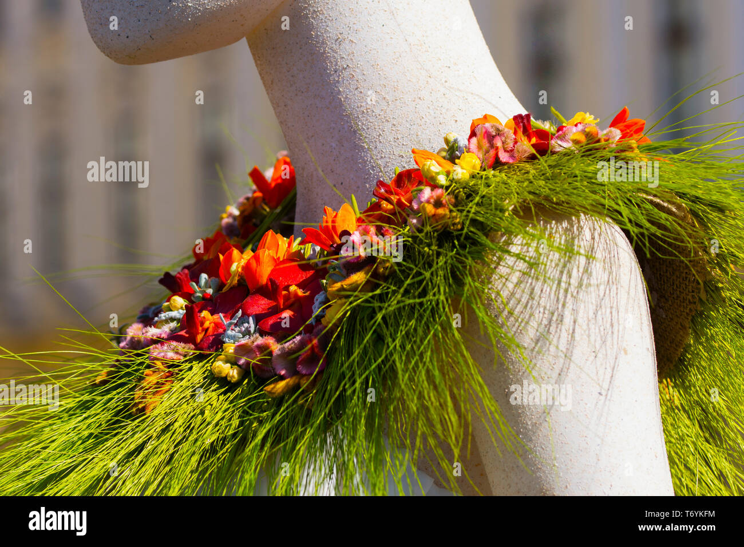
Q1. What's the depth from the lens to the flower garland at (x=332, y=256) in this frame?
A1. roughly 56.7cm

